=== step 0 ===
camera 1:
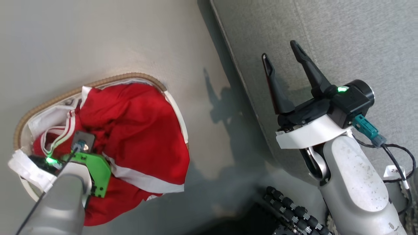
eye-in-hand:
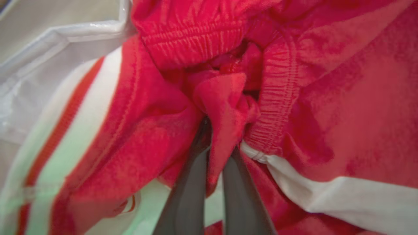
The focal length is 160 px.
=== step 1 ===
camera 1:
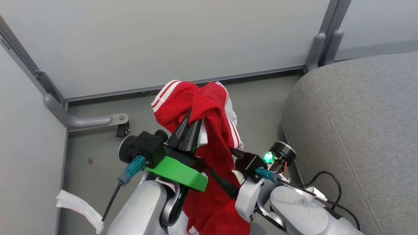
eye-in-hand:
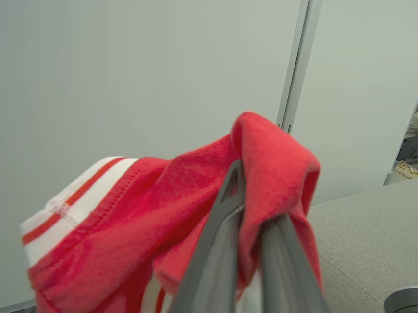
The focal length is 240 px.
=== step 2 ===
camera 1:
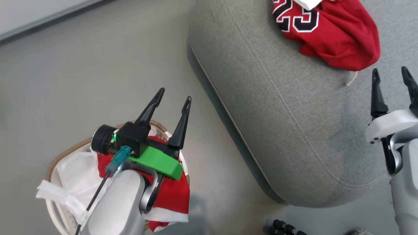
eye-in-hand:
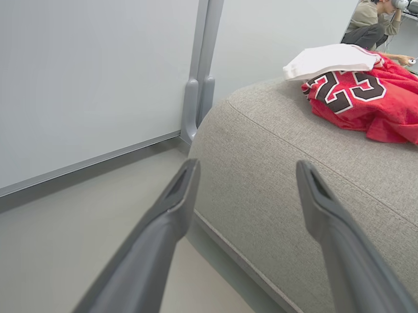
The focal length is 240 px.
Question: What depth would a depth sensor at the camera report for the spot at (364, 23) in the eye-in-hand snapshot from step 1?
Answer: 75.5 cm.

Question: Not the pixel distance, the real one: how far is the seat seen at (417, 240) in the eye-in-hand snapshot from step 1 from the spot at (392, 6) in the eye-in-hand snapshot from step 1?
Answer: 85.7 cm.

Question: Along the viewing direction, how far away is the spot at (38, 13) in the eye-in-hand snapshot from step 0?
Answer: 18.2 cm.

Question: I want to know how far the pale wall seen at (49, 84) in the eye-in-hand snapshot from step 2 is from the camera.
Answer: 43.0 cm.

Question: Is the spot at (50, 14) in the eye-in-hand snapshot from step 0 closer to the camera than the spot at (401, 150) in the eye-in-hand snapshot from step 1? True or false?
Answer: True.

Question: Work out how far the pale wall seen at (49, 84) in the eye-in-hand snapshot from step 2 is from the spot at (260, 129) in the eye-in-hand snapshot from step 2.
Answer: 36.3 cm.

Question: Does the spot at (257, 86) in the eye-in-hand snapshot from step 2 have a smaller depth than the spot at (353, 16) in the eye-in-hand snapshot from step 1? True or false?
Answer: True.

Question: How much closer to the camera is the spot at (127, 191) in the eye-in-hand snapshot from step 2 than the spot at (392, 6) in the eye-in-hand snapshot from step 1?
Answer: 17.1 cm.

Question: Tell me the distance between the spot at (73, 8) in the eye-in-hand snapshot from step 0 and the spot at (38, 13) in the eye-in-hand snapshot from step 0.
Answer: 4.8 cm.

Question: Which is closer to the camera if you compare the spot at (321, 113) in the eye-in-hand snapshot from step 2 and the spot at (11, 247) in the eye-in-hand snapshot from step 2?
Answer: The spot at (321, 113) in the eye-in-hand snapshot from step 2.

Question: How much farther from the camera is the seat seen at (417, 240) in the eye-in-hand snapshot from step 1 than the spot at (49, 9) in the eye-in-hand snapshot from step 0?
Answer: 25.2 cm.

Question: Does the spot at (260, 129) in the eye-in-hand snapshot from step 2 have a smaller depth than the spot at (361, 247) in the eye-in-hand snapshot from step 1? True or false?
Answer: True.

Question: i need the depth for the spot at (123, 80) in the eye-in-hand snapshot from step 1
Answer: 49.9 cm.

